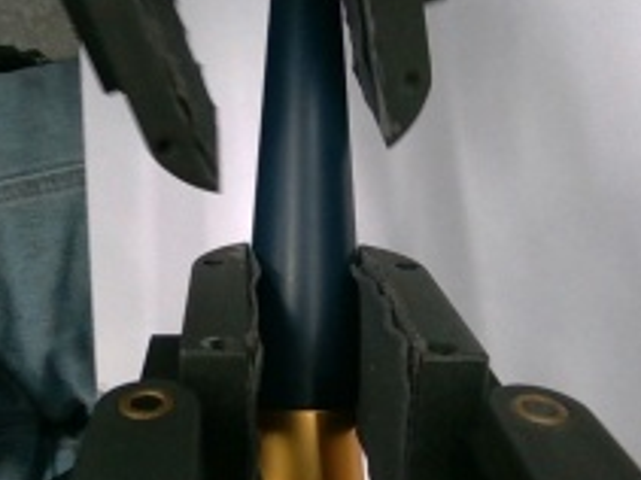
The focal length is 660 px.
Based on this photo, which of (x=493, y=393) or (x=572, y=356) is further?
(x=572, y=356)

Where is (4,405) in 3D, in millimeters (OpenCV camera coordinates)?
(-149, 78, 294)

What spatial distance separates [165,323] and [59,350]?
12.6 centimetres

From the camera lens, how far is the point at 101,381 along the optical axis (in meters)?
0.195

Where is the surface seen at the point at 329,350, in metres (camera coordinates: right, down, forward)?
(0.001, 0.015, 0.091)

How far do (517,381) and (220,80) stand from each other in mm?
131

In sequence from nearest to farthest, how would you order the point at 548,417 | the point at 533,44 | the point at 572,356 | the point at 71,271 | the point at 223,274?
1. the point at 548,417
2. the point at 223,274
3. the point at 572,356
4. the point at 533,44
5. the point at 71,271

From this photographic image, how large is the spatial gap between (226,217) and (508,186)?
86 millimetres

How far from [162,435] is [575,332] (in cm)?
16.1

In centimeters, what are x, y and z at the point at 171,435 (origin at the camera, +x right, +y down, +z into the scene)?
(-1.4, 1.9, 6.1)

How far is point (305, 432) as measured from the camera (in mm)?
85

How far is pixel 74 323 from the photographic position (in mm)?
296

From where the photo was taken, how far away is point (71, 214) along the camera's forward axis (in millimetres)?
297

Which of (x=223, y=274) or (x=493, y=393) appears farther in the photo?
(x=223, y=274)

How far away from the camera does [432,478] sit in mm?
73

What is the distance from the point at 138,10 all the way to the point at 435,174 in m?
0.131

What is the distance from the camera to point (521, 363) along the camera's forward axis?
0.641 feet

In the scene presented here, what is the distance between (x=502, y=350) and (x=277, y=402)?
12.3 centimetres

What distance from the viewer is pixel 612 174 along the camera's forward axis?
8.18 inches

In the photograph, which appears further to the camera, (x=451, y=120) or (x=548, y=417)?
(x=451, y=120)

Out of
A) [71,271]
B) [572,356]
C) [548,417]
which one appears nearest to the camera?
[548,417]

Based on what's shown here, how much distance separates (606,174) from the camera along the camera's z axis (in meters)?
0.208

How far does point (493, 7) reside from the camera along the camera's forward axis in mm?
222
